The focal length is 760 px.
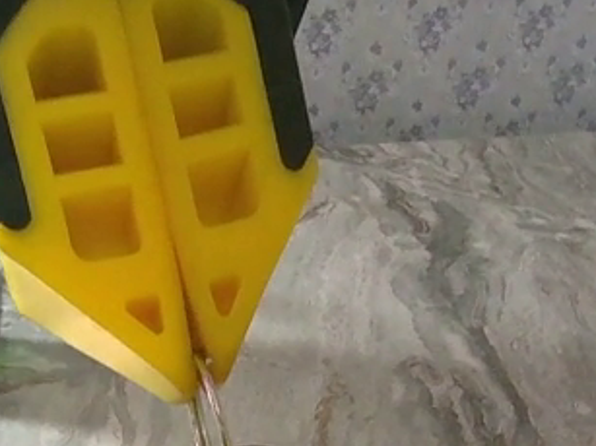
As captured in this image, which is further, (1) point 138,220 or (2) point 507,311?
(2) point 507,311

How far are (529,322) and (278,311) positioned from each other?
0.587ft

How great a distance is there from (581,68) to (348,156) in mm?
303

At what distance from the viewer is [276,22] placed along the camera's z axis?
119 mm

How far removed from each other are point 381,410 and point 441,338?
8.6 cm

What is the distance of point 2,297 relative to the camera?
523 mm

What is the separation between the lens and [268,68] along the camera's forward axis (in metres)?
0.118

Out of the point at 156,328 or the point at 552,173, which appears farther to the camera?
the point at 552,173

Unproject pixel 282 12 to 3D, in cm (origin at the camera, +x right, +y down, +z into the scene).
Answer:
(-0.3, -3.3, 12.0)

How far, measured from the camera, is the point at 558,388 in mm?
507

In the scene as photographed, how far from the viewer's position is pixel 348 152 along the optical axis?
0.755 metres

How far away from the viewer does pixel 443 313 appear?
0.561 meters

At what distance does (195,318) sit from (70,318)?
0.73 inches

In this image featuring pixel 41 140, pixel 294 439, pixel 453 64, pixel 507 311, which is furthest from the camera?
pixel 453 64

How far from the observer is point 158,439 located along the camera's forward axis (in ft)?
1.423

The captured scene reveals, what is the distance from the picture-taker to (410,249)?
624 mm

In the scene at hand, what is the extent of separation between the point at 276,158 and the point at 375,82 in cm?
70.7

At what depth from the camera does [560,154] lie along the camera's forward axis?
794mm

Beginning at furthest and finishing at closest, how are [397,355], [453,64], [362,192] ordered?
[453,64]
[362,192]
[397,355]

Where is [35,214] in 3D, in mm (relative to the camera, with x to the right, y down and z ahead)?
(-37, -1, 104)

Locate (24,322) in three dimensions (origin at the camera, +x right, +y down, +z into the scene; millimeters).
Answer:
(-188, 69, 502)

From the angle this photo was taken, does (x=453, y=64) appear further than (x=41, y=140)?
Yes

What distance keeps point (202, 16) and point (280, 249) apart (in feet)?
0.124
